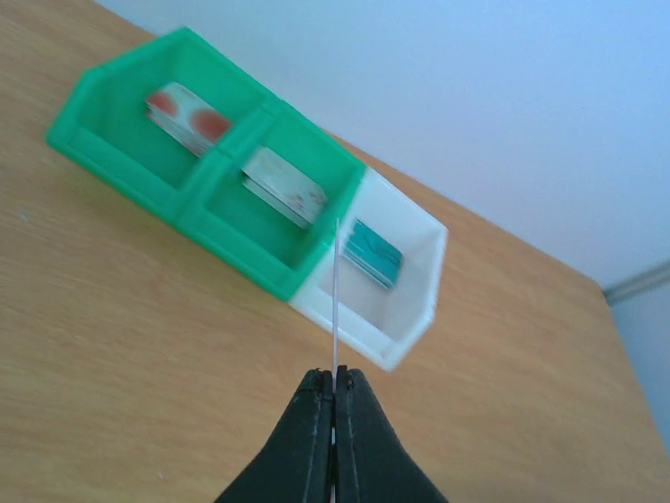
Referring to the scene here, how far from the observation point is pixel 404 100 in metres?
0.549

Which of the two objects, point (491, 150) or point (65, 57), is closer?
point (65, 57)

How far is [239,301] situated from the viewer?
379 millimetres

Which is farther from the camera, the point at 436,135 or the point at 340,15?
the point at 436,135

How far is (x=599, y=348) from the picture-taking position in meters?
0.691

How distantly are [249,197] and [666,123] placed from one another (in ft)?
1.809

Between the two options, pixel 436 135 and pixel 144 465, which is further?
pixel 436 135

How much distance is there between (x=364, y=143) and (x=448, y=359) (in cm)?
32.8

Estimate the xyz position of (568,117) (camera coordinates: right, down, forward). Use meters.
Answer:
(0.318, -0.175, 0.544)

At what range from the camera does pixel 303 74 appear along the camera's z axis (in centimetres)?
53.4

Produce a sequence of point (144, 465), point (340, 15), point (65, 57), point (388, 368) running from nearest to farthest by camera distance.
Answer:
point (144, 465) < point (388, 368) < point (65, 57) < point (340, 15)

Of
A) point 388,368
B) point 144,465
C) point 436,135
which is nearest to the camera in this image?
point 144,465

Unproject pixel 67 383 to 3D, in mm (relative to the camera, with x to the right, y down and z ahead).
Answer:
(-180, 92, 277)

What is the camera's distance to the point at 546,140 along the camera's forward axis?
57.7cm

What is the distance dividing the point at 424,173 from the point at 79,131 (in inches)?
18.65

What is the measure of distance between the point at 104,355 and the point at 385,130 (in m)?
0.455

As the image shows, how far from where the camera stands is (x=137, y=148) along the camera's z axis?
404 millimetres

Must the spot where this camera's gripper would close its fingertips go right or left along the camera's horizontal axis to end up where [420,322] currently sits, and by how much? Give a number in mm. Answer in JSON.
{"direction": "right", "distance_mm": 83}

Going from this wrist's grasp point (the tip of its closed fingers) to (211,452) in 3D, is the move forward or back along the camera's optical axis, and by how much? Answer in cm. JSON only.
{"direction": "forward", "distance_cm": 20.6}

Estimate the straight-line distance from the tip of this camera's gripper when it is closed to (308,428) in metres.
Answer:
0.029

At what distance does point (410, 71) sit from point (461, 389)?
0.391m

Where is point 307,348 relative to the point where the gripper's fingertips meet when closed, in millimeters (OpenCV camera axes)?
(-24, 61, 296)

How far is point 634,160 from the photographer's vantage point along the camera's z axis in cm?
59.0

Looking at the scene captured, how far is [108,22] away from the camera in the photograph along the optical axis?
476 millimetres

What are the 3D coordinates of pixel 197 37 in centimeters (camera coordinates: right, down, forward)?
(-13.8, -21.7, 41.9)

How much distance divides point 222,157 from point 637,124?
0.545 m

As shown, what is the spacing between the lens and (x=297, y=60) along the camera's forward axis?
1.702 ft
